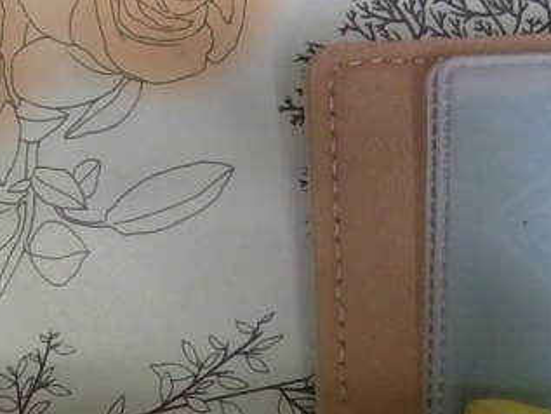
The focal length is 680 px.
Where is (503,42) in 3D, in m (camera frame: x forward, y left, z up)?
(0.099, -0.032, 0.023)

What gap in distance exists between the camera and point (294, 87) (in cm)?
10.3

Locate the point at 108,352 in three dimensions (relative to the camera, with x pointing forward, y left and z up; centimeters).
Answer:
(10.2, 2.6, -2.2)

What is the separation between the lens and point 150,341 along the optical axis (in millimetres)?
102

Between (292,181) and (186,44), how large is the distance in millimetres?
26

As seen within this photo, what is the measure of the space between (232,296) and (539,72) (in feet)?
0.173

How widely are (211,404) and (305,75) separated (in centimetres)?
5.1

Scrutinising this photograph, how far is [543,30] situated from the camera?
0.345ft

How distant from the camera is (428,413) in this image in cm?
10.0

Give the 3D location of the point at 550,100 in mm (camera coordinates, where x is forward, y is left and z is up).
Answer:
(93, -36, 14)

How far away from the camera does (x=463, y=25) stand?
105 mm

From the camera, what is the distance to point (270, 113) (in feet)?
0.337

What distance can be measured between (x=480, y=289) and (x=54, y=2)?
7.5 centimetres

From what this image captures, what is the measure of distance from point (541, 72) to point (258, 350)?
5.5 centimetres

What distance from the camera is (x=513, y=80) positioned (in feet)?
0.305

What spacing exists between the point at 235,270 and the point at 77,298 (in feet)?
0.080

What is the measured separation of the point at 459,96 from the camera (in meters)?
0.093

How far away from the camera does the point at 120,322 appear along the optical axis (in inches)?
4.00
